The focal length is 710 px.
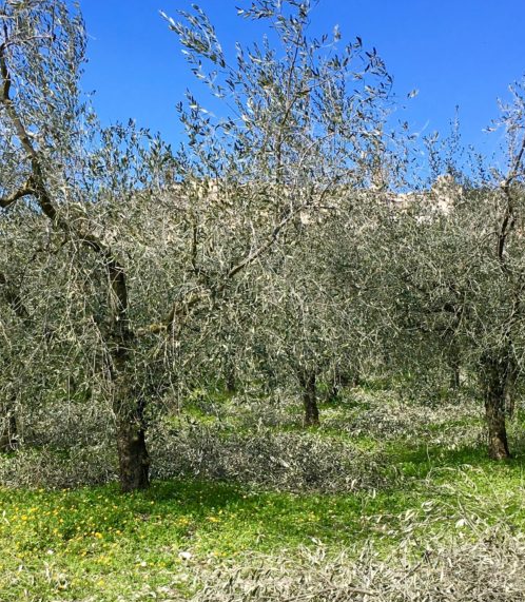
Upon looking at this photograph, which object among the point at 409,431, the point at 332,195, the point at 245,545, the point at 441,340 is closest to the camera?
the point at 245,545

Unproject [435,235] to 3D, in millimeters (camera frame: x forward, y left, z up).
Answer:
(16235, -3839, 1459)

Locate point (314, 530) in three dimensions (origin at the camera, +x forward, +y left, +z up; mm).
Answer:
(11508, -824, -3695)

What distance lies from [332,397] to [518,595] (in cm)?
1885

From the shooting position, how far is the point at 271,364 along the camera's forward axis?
42.9 feet

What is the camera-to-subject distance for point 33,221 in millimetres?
12513

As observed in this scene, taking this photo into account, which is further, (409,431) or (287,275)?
(409,431)

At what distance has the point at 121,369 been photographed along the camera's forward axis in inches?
502

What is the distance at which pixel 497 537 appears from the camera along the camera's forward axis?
29.5 ft

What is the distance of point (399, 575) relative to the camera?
766cm

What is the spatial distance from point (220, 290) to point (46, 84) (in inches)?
182

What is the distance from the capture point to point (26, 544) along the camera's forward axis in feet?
35.0

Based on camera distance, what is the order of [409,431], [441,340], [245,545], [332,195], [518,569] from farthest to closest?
[409,431] > [441,340] > [332,195] > [245,545] > [518,569]

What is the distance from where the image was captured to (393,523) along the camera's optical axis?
475 inches

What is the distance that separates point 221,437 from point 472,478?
5694 mm

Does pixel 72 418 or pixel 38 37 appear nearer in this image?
pixel 38 37

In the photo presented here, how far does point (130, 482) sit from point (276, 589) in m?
6.22

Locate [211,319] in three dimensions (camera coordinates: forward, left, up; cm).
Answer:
(1241, 91, -33)

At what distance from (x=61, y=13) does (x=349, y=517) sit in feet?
32.4

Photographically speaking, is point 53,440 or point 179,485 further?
point 53,440

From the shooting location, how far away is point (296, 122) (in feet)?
41.9

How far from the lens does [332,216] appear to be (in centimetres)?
1443

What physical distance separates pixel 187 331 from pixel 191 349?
37 centimetres
